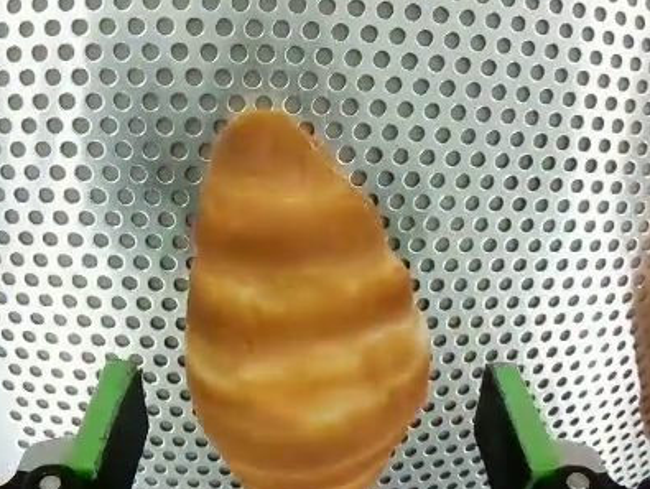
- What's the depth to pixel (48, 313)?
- 178 mm or so.
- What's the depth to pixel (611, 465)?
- 239 mm or so.
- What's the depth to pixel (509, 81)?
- 168 mm or so.
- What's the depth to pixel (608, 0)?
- 161 mm or so.
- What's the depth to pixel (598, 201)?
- 186 mm or so.
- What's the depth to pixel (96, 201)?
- 167 mm or so.
